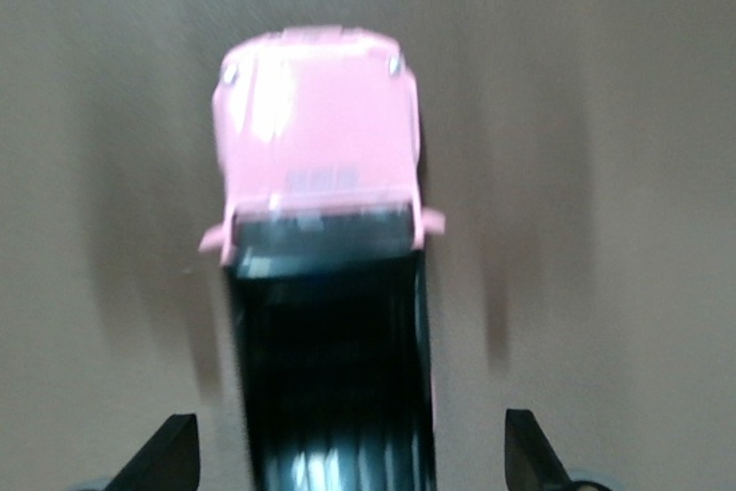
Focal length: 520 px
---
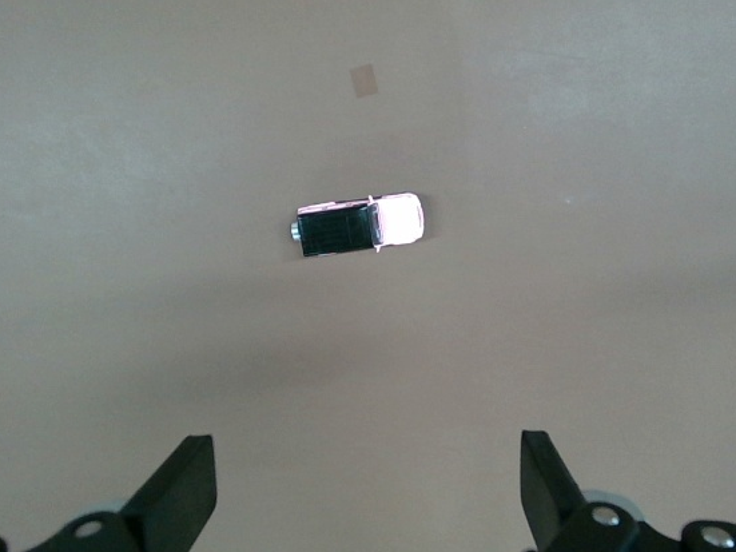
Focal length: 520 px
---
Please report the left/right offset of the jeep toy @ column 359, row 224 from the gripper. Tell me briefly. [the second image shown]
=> Something like 3.4 cm to the left.
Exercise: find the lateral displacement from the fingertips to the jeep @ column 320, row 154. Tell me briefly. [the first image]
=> For the jeep @ column 320, row 154: 0.7 cm to the left.
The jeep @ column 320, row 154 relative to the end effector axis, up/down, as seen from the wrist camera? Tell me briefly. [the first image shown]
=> About 8.3 cm up.
